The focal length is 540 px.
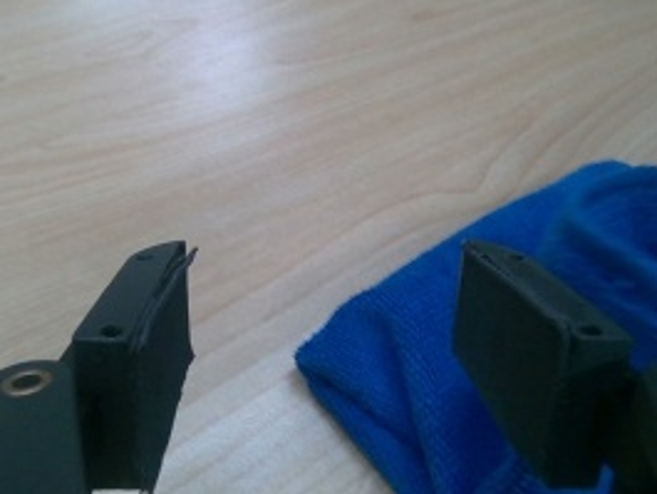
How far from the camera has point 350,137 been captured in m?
0.237

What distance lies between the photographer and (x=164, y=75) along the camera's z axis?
0.795 feet

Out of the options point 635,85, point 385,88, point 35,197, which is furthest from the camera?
point 635,85

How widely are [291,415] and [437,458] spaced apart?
0.042 meters

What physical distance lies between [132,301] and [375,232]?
5.45 inches

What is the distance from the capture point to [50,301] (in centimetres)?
16.5

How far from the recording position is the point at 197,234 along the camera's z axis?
19.2 centimetres

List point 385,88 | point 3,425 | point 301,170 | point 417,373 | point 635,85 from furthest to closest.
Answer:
point 635,85
point 385,88
point 301,170
point 417,373
point 3,425

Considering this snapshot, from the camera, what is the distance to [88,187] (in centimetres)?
19.5

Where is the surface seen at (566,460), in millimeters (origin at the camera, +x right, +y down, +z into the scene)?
(32, 29, 76)

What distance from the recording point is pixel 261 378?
0.164 metres

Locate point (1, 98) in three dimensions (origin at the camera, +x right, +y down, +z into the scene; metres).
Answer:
(-0.140, -0.064, 0.216)

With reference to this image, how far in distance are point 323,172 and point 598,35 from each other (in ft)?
0.683

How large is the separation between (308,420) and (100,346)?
0.333 ft

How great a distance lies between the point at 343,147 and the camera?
0.233 metres

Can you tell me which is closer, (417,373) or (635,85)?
(417,373)

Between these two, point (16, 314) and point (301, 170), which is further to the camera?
point (301, 170)

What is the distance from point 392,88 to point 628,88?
12.9cm

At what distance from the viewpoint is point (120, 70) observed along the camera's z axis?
0.783 ft

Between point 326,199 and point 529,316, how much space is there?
0.452ft

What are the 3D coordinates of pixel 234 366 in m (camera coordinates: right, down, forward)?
(-0.030, 0.037, 0.165)

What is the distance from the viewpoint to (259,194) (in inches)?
8.20

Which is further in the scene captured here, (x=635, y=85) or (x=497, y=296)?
(x=635, y=85)
